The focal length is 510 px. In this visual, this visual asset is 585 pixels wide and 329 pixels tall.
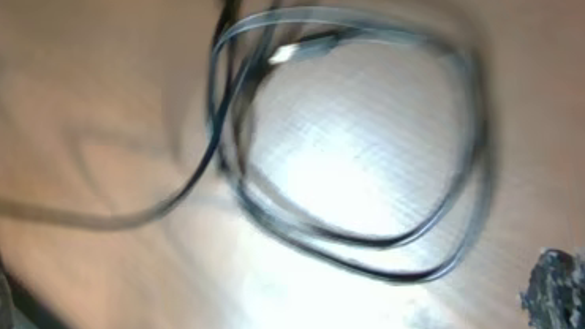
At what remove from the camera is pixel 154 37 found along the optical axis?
1.066 feet

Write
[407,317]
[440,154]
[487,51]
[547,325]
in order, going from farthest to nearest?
[407,317] > [440,154] > [487,51] > [547,325]

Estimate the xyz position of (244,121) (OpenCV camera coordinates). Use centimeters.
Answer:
(-3.0, -2.7, 31.0)

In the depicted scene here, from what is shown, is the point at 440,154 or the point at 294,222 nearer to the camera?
the point at 440,154

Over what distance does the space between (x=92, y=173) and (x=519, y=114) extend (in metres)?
0.29

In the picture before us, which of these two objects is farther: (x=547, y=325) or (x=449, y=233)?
(x=449, y=233)

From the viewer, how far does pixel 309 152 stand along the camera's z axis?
0.970 ft

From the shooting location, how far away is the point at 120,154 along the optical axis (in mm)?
363

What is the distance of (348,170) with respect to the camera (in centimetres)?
28.7

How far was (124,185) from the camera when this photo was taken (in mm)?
368

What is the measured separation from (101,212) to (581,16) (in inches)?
12.96

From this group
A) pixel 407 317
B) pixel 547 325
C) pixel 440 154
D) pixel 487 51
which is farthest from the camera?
pixel 407 317

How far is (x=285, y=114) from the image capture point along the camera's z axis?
0.971 ft

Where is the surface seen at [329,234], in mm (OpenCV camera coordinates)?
(21, 40, 302)

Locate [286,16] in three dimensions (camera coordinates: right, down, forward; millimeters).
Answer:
(-3, -83, 281)

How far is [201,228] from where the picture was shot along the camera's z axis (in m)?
0.34

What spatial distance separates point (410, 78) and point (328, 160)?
65 mm

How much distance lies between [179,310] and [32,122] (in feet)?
0.63

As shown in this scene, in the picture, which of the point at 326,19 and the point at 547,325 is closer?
the point at 547,325

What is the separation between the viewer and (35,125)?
0.40m

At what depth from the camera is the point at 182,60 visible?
0.32m

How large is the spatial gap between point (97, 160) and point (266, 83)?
0.520 feet
